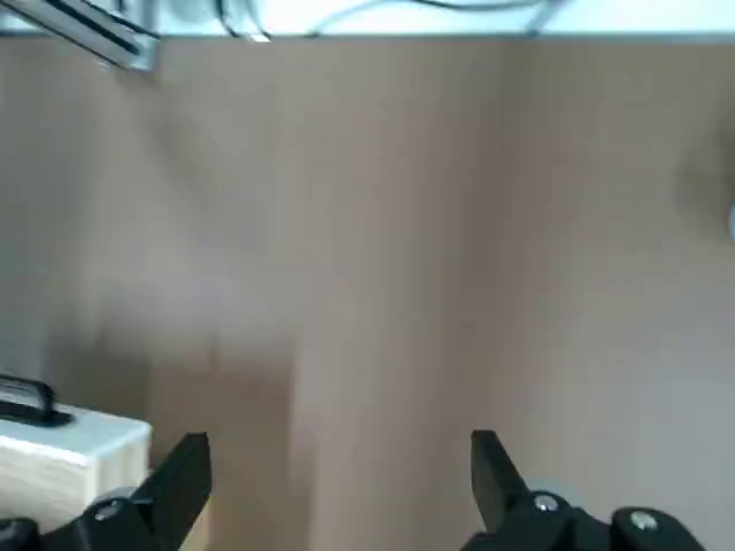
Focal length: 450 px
Input: Depth reading at point (601,304)? I need it in centimeters.
Output: The depth is 45.3 cm.
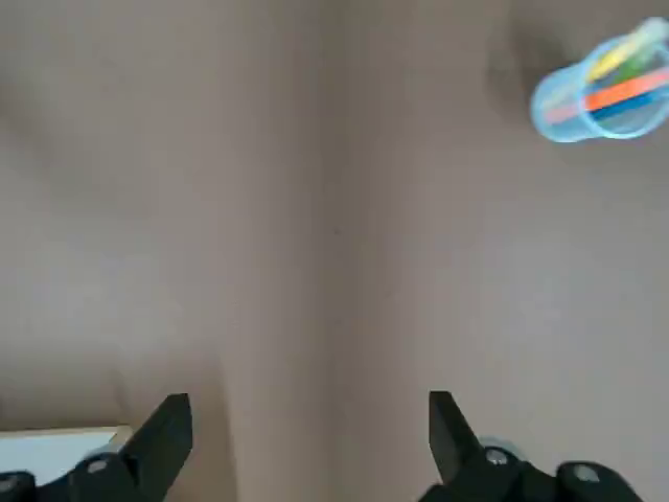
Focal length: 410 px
Input: Depth reading at point (605,359)? I need it in centimeters.
Output: The depth is 51.8 cm.
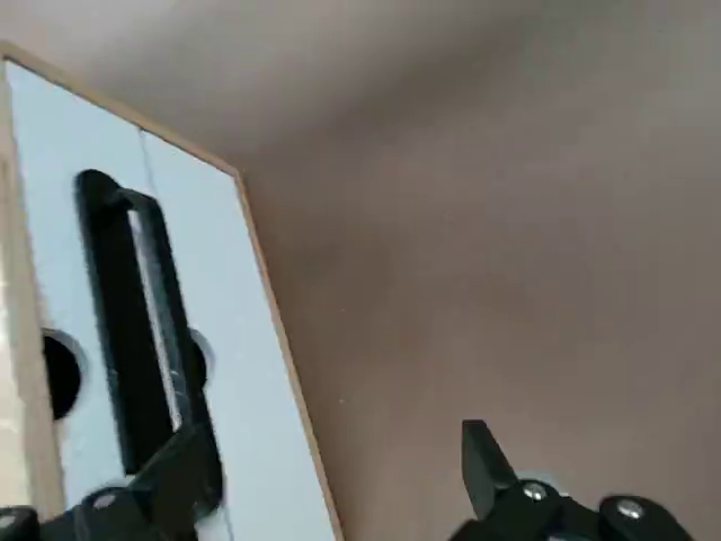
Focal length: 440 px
Input: Depth reading at point (273,30)? I need it in centimeters.
Output: The depth is 40.8 cm.
